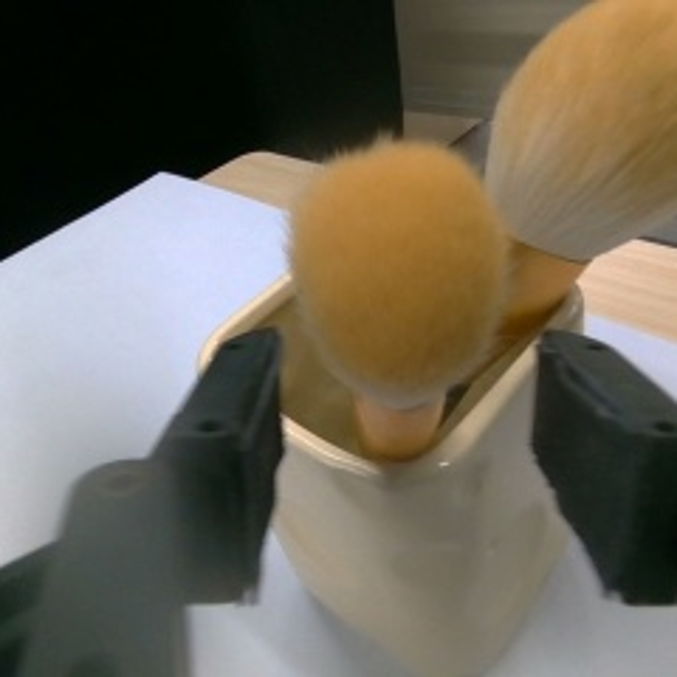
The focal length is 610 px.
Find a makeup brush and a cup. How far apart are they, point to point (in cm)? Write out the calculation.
Makeup brush: pixel (393, 221), depth ≈ 7.6 cm
Cup: pixel (424, 540), depth ≈ 13.3 cm
Offset across the image ≈ 5.9 cm
Depth offset = 13.3 − 7.6 = 5.7 cm
Distance = √(offset across the image² + depth offset²) = √(5.9² + 5.7²) = 8.2 cm
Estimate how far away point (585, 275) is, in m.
0.353
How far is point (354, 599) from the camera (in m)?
0.177
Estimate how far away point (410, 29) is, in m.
1.429
